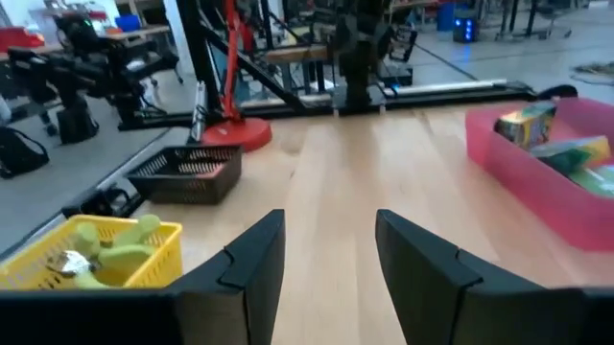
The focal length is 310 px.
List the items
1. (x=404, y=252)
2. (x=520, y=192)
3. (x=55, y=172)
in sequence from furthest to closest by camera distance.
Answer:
(x=55, y=172) > (x=520, y=192) > (x=404, y=252)

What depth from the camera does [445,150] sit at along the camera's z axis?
0.520 m

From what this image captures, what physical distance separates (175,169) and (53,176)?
119.47 inches

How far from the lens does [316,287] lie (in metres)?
0.299

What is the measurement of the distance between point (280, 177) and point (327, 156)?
0.321ft

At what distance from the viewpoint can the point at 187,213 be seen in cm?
44.3

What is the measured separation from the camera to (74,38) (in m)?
0.705

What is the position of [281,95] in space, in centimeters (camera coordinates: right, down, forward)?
(-5.8, -18.1, 74.6)

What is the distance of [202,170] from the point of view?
0.532 metres

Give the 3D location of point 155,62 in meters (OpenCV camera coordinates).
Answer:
(-0.440, -0.318, 0.910)

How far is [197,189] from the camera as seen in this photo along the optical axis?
436mm

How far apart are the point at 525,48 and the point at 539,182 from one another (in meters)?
5.718

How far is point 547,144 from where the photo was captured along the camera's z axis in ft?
1.382

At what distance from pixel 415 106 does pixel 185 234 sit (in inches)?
22.49

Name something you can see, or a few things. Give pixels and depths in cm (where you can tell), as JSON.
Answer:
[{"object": "black basket", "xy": [187, 174]}, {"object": "pink tray", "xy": [519, 182], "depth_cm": 37.5}, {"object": "yellow basket", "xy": [86, 251], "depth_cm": 32.4}]

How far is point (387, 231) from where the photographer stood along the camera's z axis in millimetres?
94

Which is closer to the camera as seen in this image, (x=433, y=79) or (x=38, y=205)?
(x=38, y=205)

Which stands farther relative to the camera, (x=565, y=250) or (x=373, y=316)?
(x=565, y=250)
